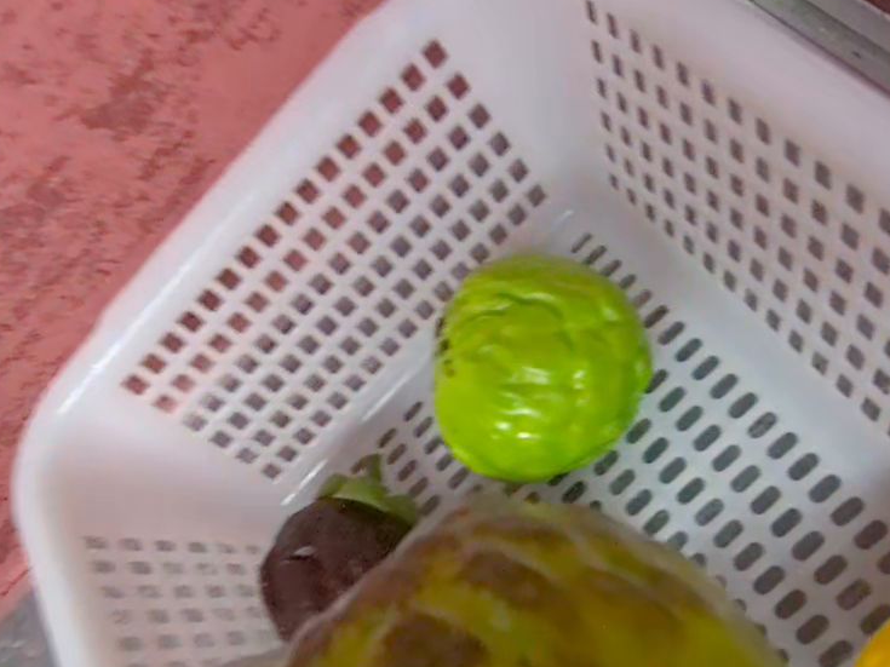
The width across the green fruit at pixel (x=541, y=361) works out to 0.069 metres.
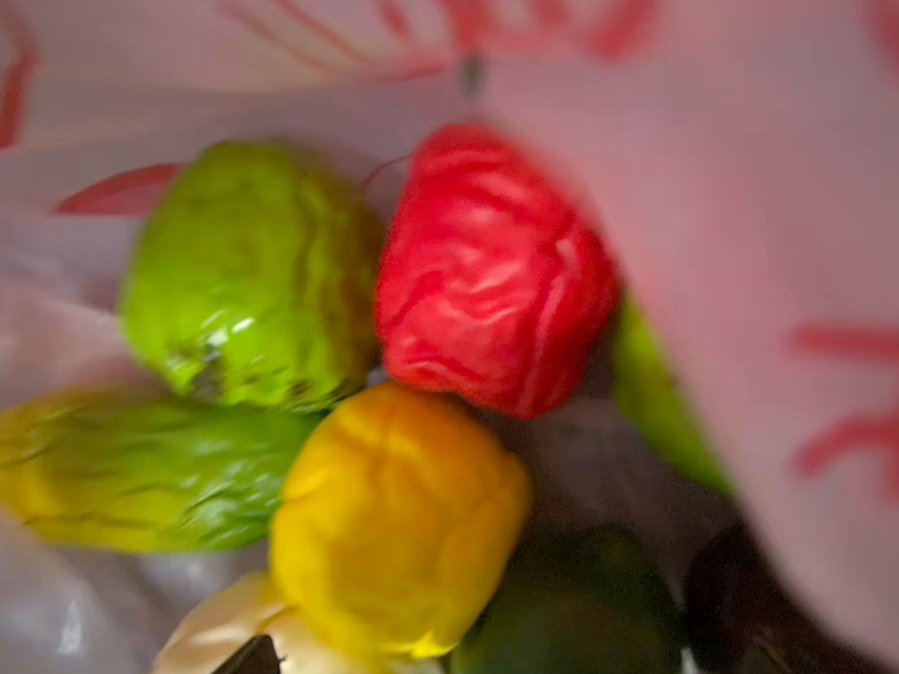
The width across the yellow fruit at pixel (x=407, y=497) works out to 0.060 metres.
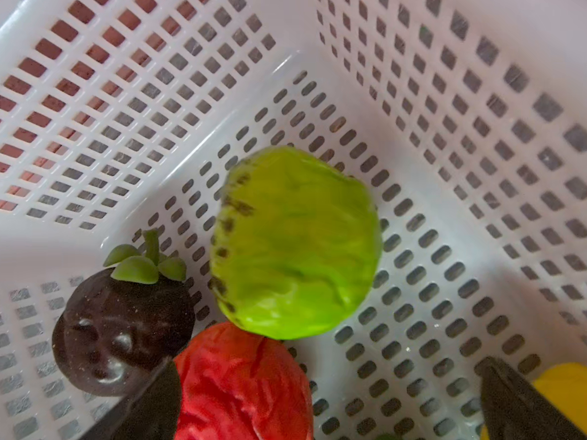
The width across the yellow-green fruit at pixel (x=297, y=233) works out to 0.061 metres.
